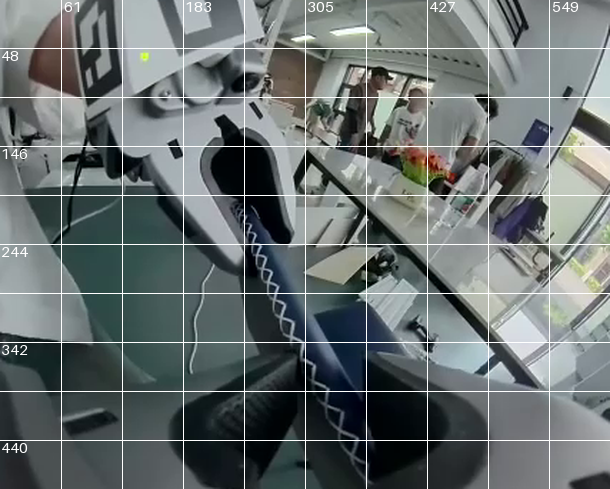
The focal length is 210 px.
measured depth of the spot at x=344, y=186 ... 25.1 inches
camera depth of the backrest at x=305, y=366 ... 4.0 inches
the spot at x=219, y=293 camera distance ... 41.6 inches
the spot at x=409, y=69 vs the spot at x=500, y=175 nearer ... the spot at x=500, y=175
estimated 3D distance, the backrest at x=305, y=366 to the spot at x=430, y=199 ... 37.3 inches
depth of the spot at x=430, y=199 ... 32.8 inches
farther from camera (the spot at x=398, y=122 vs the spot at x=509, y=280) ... the spot at x=398, y=122
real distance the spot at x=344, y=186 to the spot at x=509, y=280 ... 23.5 inches
